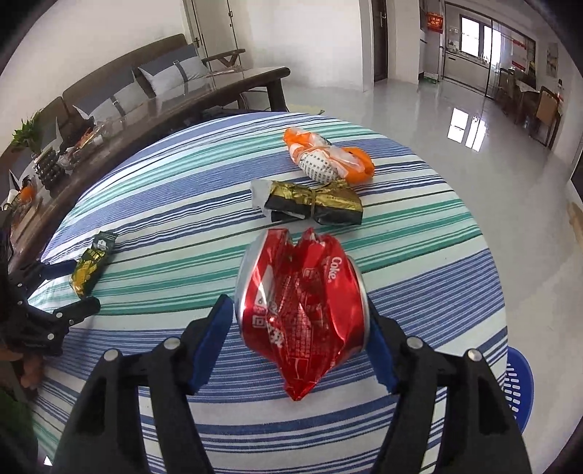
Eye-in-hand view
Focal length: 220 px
[request] What's the z-distance of the crushed can near 302,310 from the camera?
[reply] The depth at the crushed can near 302,310 is 9.4 centimeters.
[request] Between the crushed can near 302,310 and the tabletop near 418,291, what's the distance?
[reply] Measured in 3D, the distance from the crushed can near 302,310 to the tabletop near 418,291 is 9.2 centimeters.
[request] how far away is the folded foil wrapper near 313,202 from the camera in this shot
[reply] Relative to the camera, the folded foil wrapper near 313,202 sits at a depth of 16.4 centimeters.
[request] If I'm looking through this camera, how far away is the knotted bag near 328,158?
[reply] The camera's distance to the knotted bag near 328,158 comes out to 19.4 centimeters.
[request] depth from camera for the tabletop near 418,291
[reply] The depth of the tabletop near 418,291 is 13.4 centimeters.
[request] Find the depth of the spot at 157,329.
[reply] By my estimate, the spot at 157,329 is 13.6 centimeters from the camera.
[request] farther from camera: the spot at 312,408 than the table near 218,204? Answer yes or no.
[reply] No
[request] From the folded foil wrapper near 313,202, how far is the table near 218,204?
[reply] Between the folded foil wrapper near 313,202 and the table near 218,204, the distance is 10.3 centimeters.
